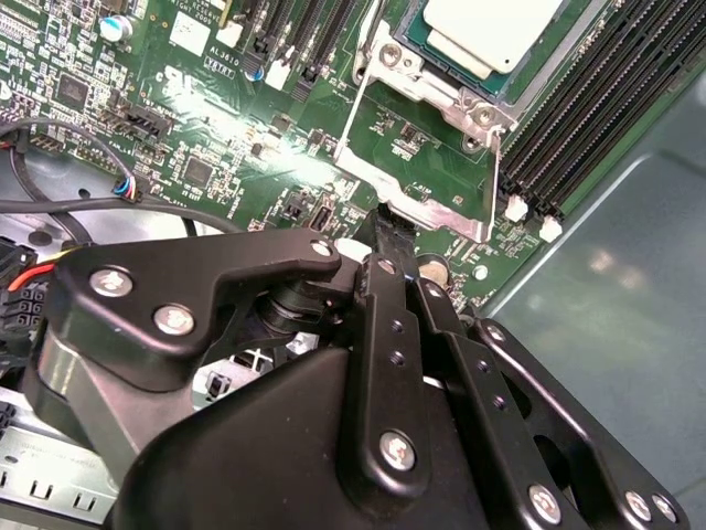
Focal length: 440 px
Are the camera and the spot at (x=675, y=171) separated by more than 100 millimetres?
yes

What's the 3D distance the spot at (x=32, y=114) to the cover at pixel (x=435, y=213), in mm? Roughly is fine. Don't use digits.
one hundred seventy-seven millimetres

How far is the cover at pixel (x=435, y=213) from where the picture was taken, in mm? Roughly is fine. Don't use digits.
one hundred sixty-eight millimetres

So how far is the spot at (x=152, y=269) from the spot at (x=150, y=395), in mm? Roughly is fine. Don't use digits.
twenty-three millimetres

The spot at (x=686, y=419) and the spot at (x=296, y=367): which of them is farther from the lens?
the spot at (x=686, y=419)

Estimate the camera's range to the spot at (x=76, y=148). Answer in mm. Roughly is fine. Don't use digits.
one hundred ninety-four millimetres

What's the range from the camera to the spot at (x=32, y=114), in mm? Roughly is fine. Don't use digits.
one hundred eighty-seven millimetres

